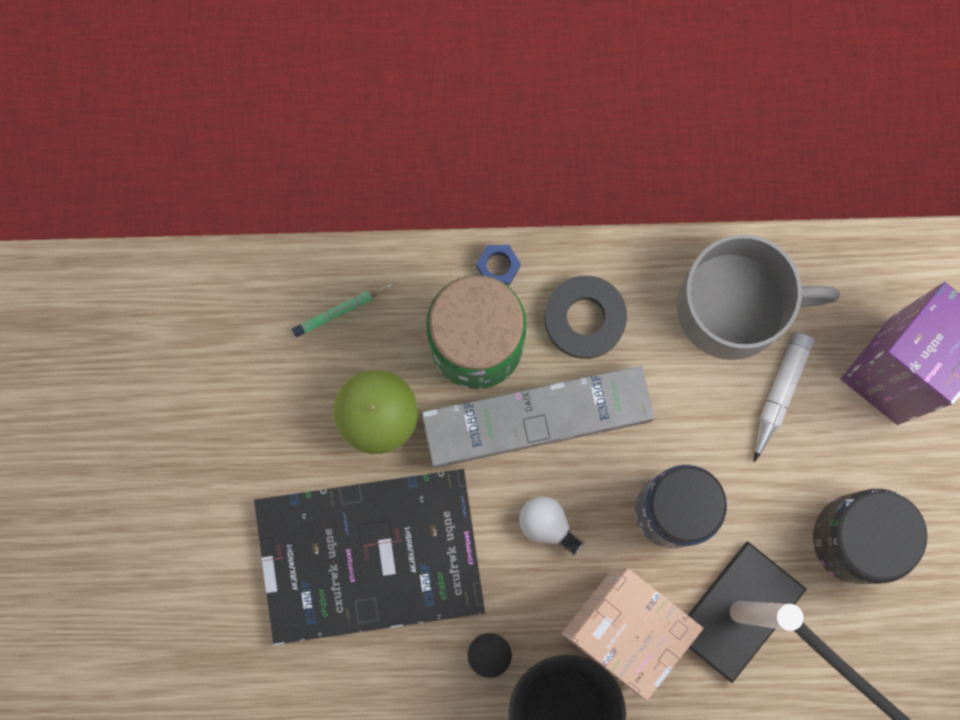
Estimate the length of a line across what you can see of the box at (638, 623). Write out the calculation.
Actual size ≈ 6.7 cm
Opposite edges: (604, 667), (661, 595)
Size in pixels = √((661 - 604)² + (667 - 595)²) = 92 px
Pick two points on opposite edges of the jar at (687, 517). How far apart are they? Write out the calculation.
Actual size ≈ 6.1 cm
Opposite edges: (660, 473), (702, 542)
Size in pixels = √((702 - 660)² + (542 - 473)²) = 81 px
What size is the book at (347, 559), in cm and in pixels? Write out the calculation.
Actual size ≈ 17.4 cm
Opposite edges: (264, 572), (474, 541)
Size in pixels = √((474 - 264)² + (572 - 541)²) = 212 px
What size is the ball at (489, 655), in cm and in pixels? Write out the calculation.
Actual size ≈ 3.5 cm
Opposite edges: (489, 633), (489, 677)
Size in pixels = 677 - 633 = 44 px
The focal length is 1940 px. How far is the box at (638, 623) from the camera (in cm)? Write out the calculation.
Depth = focal length · actual size / size in pixels = 1940 · 6.7 / 92 = 141.3 cm
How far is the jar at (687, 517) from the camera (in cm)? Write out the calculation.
Depth = focal length · actual size / size in pixels = 1940 · 6.1 / 81 = 146.1 cm
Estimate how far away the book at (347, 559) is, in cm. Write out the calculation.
Depth = focal length · actual size / size in pixels = 1940 · 17.4 / 212 = 159.2 cm
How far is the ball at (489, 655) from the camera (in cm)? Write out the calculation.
Depth = focal length · actual size / size in pixels = 1940 · 3.5 / 44 = 154.3 cm
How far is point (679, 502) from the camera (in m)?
1.480
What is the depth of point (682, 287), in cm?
159.5
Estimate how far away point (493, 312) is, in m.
1.490
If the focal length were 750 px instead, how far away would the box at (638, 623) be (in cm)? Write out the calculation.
Depth = focal length · actual size / size in pixels = 750 · 6.7 / 92 = 54.6 cm
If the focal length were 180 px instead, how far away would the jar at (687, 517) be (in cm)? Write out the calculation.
Depth = focal length · actual size / size in pixels = 180 · 6.1 / 81 = 13.6 cm
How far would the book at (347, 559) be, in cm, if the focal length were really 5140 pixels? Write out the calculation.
Depth = focal length · actual size / size in pixels = 5140 · 17.4 / 212 = 421.9 cm
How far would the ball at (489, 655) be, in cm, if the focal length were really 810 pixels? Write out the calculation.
Depth = focal length · actual size / size in pixels = 810 · 3.5 / 44 = 64.4 cm
